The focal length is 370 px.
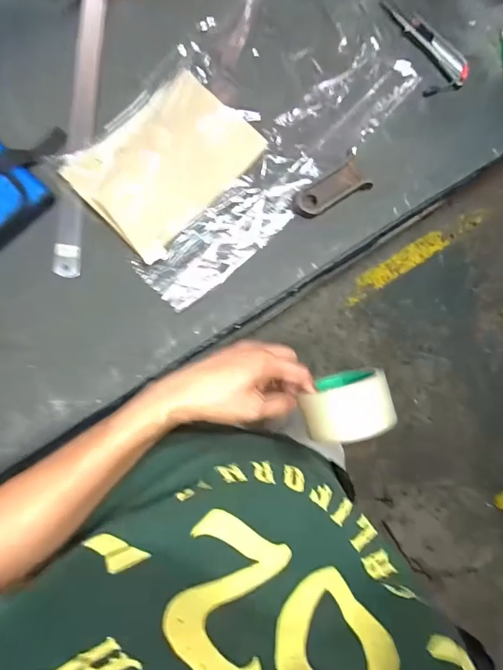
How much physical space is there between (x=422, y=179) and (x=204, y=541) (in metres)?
0.573

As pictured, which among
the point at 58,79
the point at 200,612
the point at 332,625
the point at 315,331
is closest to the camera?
the point at 200,612

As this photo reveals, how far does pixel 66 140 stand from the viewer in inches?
20.79

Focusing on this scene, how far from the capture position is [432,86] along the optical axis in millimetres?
588

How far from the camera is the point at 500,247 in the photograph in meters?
1.536

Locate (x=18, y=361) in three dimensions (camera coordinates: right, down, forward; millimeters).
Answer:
(-308, 35, 495)

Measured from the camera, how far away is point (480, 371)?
1589 mm

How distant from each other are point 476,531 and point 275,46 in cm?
172.2

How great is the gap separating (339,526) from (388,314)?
4.191ft

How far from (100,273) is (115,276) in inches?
0.81

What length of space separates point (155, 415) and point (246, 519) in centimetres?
11.5

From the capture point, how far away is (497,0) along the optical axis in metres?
0.631

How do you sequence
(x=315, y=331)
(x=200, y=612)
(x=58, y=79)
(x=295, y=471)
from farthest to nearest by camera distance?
(x=315, y=331) → (x=58, y=79) → (x=295, y=471) → (x=200, y=612)

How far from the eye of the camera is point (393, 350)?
148.6cm

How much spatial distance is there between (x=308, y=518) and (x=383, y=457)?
128.9 cm

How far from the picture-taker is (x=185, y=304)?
502 mm

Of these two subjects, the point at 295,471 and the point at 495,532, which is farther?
the point at 495,532

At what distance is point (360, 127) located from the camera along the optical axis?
1.869 ft

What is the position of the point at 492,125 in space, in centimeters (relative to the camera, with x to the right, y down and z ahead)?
(38.8, -33.7, 60.3)

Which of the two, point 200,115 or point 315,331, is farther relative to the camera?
point 315,331

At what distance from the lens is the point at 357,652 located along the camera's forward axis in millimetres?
244

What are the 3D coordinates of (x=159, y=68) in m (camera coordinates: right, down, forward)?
(-0.135, -0.390, 0.548)

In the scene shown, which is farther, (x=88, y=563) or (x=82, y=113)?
(x=82, y=113)
